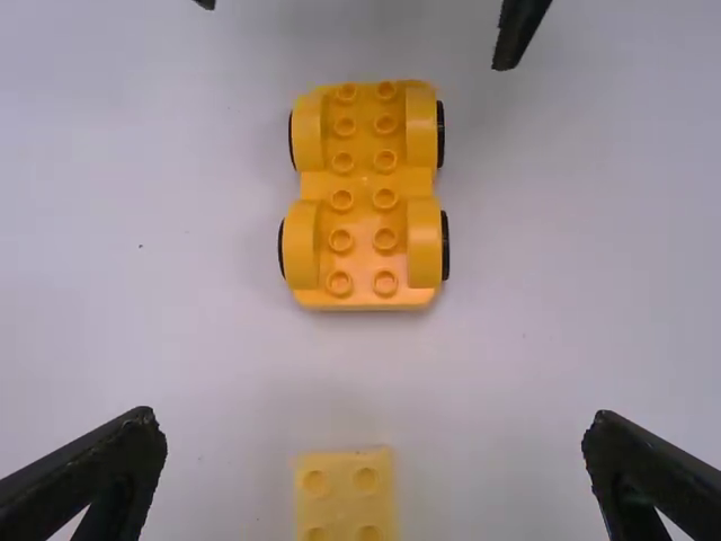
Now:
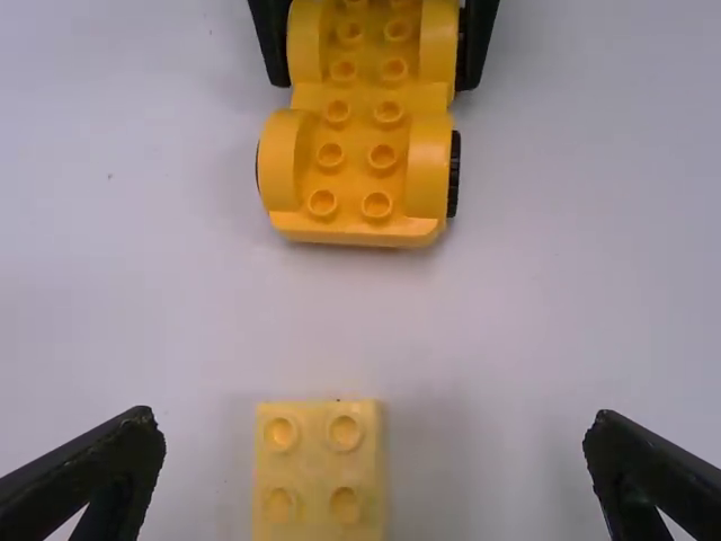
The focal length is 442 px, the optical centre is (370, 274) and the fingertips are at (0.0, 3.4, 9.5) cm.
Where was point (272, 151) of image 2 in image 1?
[294, 240]
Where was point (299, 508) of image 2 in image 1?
out of view
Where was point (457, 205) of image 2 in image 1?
[448, 267]
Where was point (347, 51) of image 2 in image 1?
[344, 143]
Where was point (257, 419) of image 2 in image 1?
[294, 472]
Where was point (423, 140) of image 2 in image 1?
[418, 223]
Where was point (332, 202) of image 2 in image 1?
[347, 281]
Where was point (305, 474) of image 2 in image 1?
[336, 515]
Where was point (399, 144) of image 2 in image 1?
[398, 227]
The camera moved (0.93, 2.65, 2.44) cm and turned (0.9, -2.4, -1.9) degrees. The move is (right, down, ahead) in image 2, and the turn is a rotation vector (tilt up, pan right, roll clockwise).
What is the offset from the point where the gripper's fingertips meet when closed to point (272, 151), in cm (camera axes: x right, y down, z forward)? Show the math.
In image 1: (294, 240)
Lens distortion: small
With the camera's turn undone = (294, 240) rotated by (-0.9, 2.4, 1.9) degrees = (314, 245)
Shift in y = 245 - 151 = 94 px
Pixels from centre = 245 - 274 = -29 px
Depth = (focal length * move down - pixels from centre * move ahead) / shift = (442 * 2.65 - (-29) * 2.44) / 94 = (1171.3 - (-70.76)) / 94 = 1242.06 / 94 = 13.2 cm
Right of the camera = (x - centre x) * depth / focal length = (272 - 370) * 13.2 / 442 = -2.9 cm
Down from the camera = (y - centre y) * depth / focal length = (151 - 274) * 13.2 / 442 = -3.7 cm
Offset = (right, down, depth) - fingertips = (-2.9, -3.7, 13.2) - (0.0, 3.4, 9.5) = (-2.9, -7.1, 3.7) cm
Would the fingertips close on that exact spot? no
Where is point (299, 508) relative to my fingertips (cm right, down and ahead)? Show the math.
In image 1: out of view, so can't triangulate
Estimated depth ~ 10.8 cm
Right of the camera = (x - centre x) * depth / focal length = (299 - 370) * 10.8 / 442 = -1.7 cm
Down from the camera = (y - centre y) * depth / focal length = (508 - 274) * 10.8 / 442 = 5.7 cm
Offset = (right, down, depth) - fingertips = (-1.7, 5.7, 10.8) - (0.0, 3.4, 9.5) = (-1.7, 2.3, 1.3) cm
Would the fingertips close on that exact spot? no
